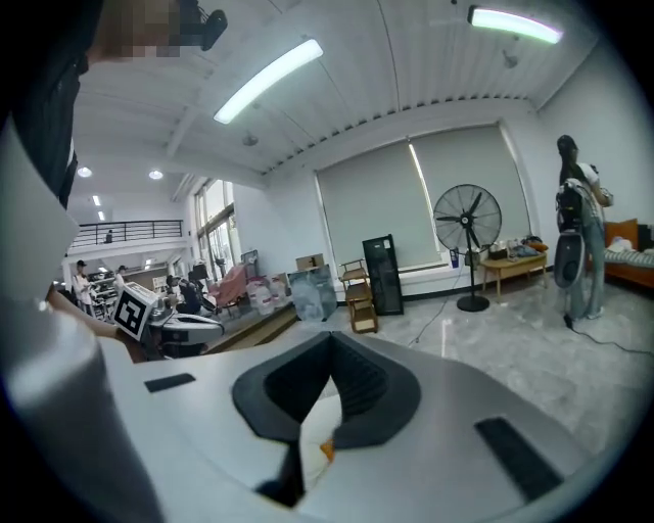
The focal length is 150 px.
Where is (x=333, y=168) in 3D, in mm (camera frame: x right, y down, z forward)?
(-1, -1667, 2598)

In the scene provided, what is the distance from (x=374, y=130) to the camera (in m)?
1.951

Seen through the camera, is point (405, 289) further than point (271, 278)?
No

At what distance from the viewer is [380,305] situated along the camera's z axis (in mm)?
1986

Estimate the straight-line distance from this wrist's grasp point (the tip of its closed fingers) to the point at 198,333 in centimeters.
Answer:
25.6

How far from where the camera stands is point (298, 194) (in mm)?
2763

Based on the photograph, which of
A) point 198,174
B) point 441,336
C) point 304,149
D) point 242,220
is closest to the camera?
point 441,336

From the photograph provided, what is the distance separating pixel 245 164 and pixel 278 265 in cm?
205.9

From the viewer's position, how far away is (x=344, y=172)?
252.7 centimetres

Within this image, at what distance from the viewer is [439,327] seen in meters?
1.363

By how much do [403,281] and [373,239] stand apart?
0.867 meters

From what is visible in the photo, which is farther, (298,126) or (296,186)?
(296,186)

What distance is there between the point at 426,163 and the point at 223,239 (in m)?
5.556

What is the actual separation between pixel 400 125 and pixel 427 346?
9.595 feet

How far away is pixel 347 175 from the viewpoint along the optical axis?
251.5 centimetres

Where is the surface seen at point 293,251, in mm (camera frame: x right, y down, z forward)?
(-772, -149, 2957)

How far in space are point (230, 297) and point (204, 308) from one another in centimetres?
91.0

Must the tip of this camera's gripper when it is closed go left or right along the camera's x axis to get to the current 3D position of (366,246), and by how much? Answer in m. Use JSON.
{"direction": "right", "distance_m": 0.424}

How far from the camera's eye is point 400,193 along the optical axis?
2.239 metres

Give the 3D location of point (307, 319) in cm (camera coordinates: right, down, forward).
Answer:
(-41.7, 93.7, 233.1)

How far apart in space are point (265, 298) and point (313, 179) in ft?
7.456

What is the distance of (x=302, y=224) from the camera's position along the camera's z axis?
2.809 meters

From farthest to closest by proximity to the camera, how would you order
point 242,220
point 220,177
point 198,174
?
point 242,220, point 220,177, point 198,174

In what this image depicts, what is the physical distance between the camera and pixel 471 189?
1237 mm

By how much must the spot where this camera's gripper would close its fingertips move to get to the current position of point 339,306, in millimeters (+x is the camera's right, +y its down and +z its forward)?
(115, 787, 2574)

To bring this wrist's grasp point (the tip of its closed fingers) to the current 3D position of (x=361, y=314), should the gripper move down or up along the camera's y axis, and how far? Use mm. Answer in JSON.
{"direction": "down", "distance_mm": 707}

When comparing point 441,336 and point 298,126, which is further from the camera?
point 298,126
